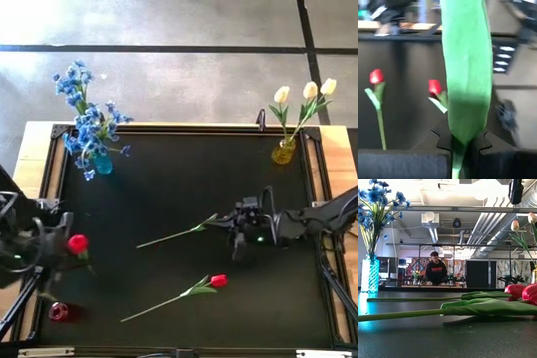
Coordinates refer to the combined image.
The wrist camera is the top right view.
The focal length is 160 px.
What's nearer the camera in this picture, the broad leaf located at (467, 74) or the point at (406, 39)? the broad leaf located at (467, 74)
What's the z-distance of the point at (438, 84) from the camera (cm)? 52.1 centimetres
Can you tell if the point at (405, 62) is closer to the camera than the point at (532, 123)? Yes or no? yes
